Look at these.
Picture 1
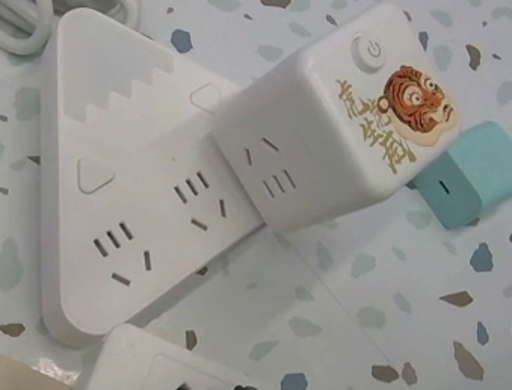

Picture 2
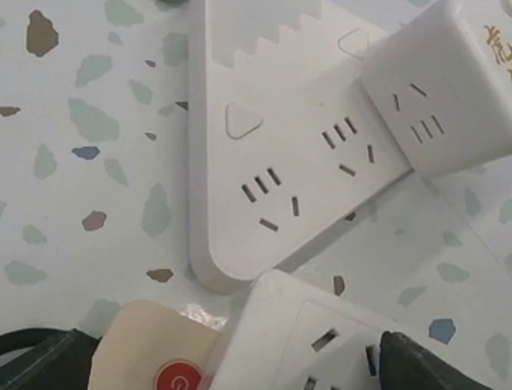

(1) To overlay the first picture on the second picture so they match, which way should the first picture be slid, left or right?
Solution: Right.
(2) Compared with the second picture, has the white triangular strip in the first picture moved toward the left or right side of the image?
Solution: Left.
